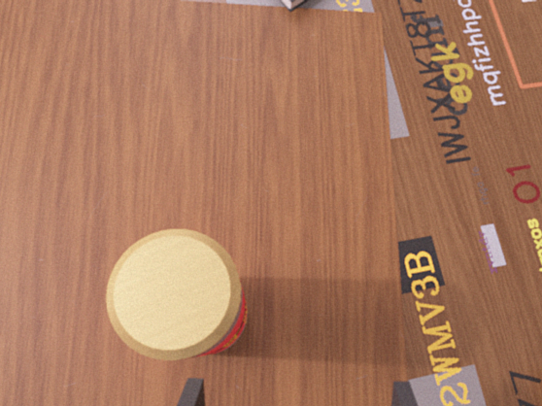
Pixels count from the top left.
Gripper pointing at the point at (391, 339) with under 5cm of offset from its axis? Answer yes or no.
No
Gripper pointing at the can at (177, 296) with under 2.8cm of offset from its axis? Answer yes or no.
No
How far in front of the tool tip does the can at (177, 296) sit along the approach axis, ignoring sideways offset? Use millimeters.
28mm
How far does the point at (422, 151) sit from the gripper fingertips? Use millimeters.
253mm
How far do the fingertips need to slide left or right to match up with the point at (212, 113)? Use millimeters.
Left by 69mm
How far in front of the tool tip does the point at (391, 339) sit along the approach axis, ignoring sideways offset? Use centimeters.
14cm
